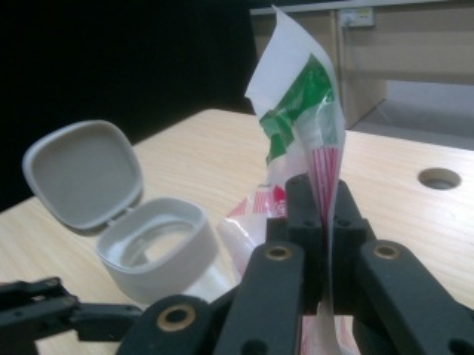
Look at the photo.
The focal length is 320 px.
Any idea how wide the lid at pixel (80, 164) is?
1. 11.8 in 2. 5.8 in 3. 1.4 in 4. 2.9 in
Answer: 4
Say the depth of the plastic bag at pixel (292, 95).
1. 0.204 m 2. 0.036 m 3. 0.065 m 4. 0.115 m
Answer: 4
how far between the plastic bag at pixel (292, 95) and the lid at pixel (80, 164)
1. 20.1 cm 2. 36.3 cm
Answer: 1
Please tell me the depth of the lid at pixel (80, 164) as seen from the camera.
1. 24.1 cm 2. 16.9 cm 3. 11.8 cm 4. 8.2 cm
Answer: 1
